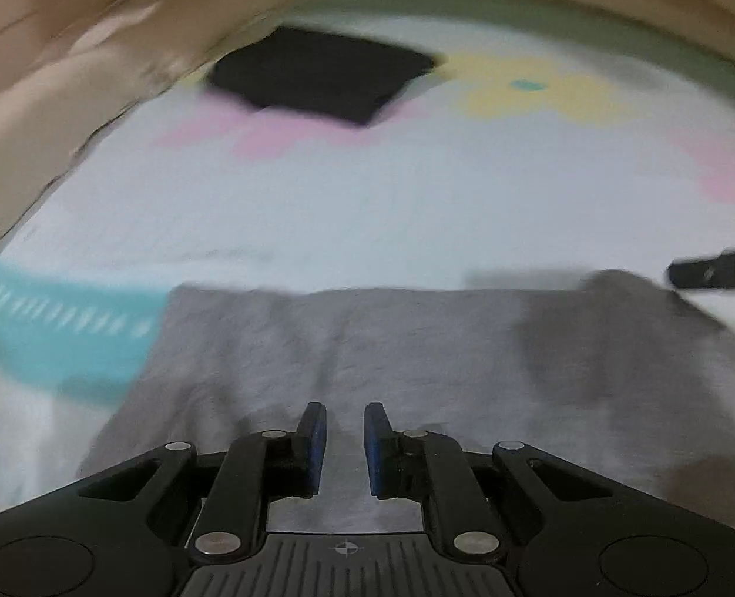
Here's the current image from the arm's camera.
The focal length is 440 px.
What distance is pixel (420, 340) from the camera at?
a) 9.6 inches
b) 4.8 inches
=> a) 9.6 inches
camera to pixel (593, 414) distance pls
a) 1.7 inches
b) 5.0 inches
c) 8.6 inches
d) 2.9 inches
=> c) 8.6 inches
Has pixel (482, 272) got more than 17 inches of space between it and the camera?
a) Yes
b) No
=> b) No
